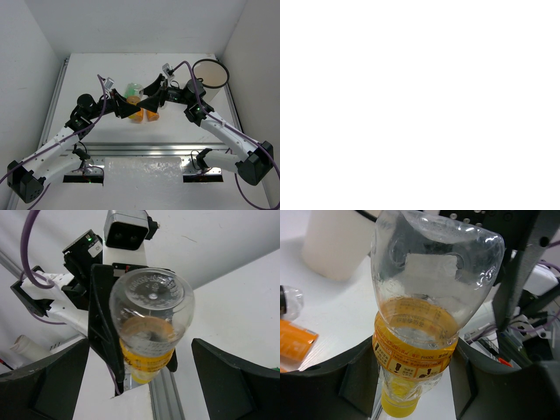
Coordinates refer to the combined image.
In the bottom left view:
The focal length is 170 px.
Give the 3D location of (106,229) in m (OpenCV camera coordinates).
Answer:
(-0.041, -0.101, 0.198)

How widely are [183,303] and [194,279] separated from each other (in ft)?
2.46

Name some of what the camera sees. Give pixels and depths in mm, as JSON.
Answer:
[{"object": "bottle", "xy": [150, 319], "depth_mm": 119}]

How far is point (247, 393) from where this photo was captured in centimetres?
7.2

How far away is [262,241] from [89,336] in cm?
84.6

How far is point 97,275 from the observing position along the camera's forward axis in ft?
0.61

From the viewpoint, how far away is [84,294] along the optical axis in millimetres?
312

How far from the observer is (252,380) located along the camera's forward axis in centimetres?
6.8

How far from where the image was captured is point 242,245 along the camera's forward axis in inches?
28.80

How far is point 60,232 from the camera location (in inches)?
25.34

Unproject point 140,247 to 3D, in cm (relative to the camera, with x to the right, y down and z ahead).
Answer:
(-0.1, -9.1, 22.4)

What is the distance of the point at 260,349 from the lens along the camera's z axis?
17.47 inches

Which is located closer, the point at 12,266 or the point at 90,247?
the point at 90,247

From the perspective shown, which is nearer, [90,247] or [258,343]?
[90,247]

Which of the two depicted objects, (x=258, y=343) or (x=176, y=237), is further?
(x=176, y=237)

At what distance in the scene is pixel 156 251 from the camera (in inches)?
28.48

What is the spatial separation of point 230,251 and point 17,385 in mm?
861

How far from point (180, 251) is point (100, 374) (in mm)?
604
